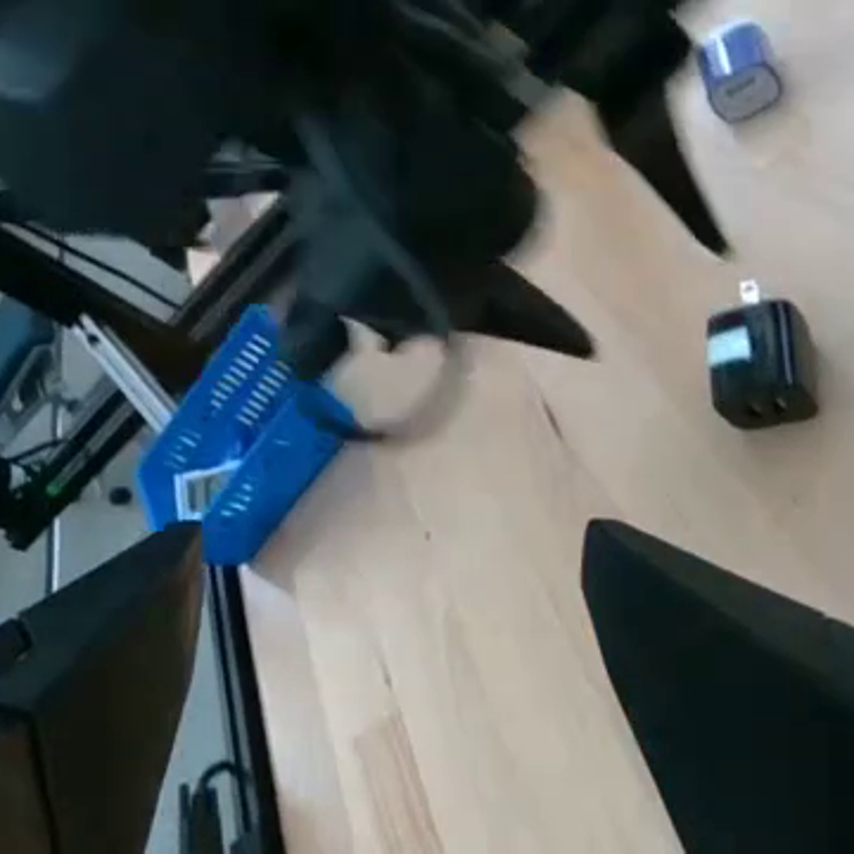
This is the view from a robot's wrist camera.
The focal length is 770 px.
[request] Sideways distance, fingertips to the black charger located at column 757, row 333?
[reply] To line the gripper up with the black charger located at column 757, row 333, it needs to move 14.8 cm right.
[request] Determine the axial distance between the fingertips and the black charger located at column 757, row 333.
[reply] The gripper's remaining advance to be level with the black charger located at column 757, row 333 is 18.5 cm.
